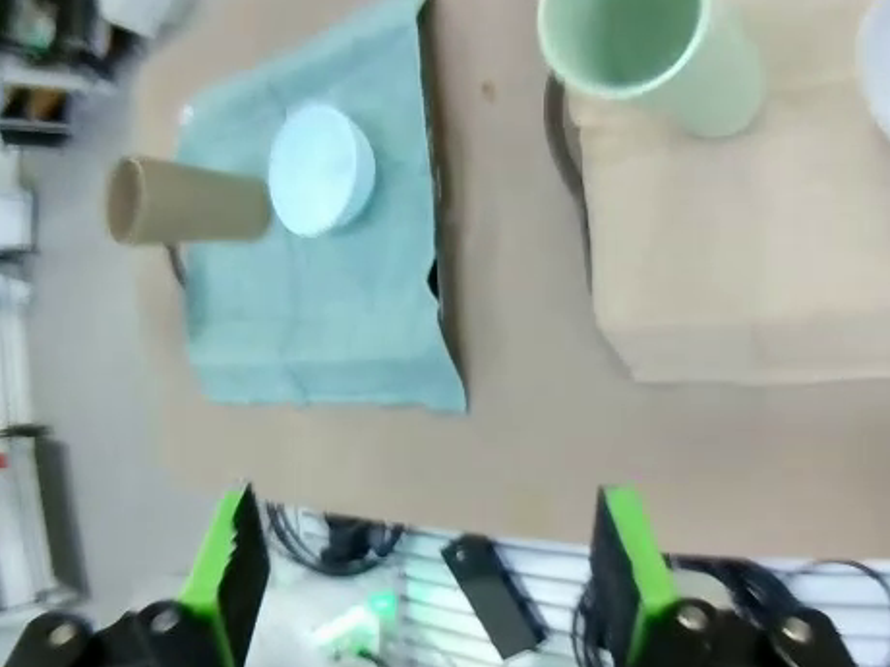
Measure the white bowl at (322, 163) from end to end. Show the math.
True span ≈ 11.5 cm
Edges: (322, 103), (322, 234)
Apparent span = 234 − 103 = 131 px
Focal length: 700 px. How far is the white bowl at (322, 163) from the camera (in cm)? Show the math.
Distance from the camera = focal length × true span / apparent span = 700 × 11.5 / 131 = 61.5 cm
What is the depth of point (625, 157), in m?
0.45
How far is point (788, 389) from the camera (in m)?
0.41
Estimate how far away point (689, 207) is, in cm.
43.1
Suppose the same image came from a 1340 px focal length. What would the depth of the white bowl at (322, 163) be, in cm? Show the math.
Distance from the camera = focal length × true span / apparent span = 1340 × 11.5 / 131 = 117.6 cm
